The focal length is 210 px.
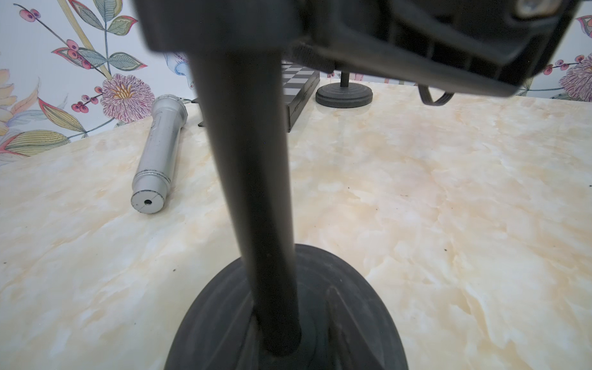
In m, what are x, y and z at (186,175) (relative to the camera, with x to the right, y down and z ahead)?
(-0.127, -0.011, 0.249)

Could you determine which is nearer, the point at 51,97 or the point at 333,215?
the point at 333,215

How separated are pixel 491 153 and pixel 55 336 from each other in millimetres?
412

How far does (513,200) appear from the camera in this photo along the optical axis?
0.196m

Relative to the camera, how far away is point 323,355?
9.0 cm

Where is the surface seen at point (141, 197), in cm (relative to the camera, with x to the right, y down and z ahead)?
(-13.6, 1.0, 18.9)

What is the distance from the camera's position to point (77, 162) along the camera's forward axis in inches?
11.44

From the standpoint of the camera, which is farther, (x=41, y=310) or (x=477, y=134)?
(x=477, y=134)

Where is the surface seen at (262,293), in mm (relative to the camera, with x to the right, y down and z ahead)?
(-10, 29, 63)

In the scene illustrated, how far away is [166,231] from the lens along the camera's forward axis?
184 millimetres

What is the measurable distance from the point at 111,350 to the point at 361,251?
161mm

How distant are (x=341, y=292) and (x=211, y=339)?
62 mm

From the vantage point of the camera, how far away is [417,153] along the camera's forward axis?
265 millimetres

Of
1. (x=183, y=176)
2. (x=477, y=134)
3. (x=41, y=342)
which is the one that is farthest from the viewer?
(x=477, y=134)

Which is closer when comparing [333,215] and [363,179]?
[333,215]

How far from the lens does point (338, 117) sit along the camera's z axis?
0.361 meters

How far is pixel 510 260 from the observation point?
15.1 centimetres

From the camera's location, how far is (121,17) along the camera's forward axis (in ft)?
1.202

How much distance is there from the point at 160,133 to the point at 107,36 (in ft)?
0.835

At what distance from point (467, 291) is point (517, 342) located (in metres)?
0.027

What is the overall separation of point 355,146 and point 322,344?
232 millimetres

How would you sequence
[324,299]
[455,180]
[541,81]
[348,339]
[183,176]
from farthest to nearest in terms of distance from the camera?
[541,81]
[183,176]
[455,180]
[324,299]
[348,339]

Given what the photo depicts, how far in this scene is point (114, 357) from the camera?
4.62 inches
